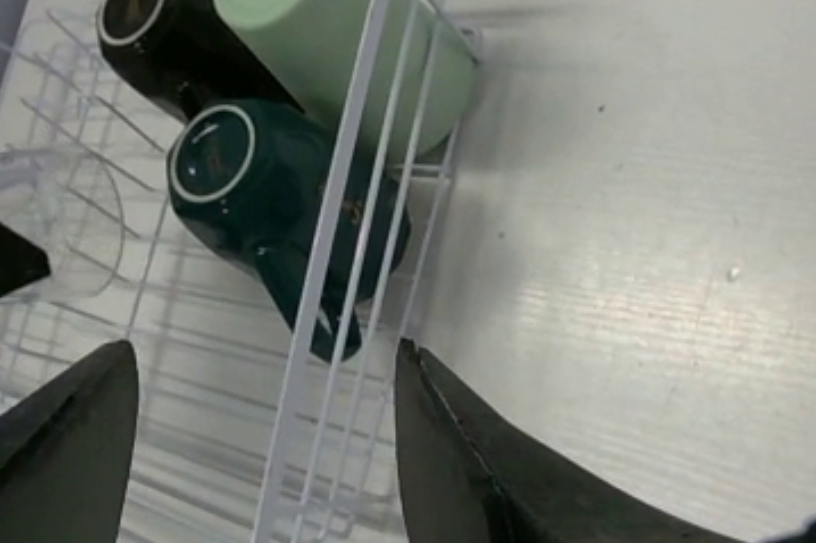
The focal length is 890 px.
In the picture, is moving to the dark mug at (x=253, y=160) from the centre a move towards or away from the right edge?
Away from
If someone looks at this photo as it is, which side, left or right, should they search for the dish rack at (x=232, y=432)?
Left
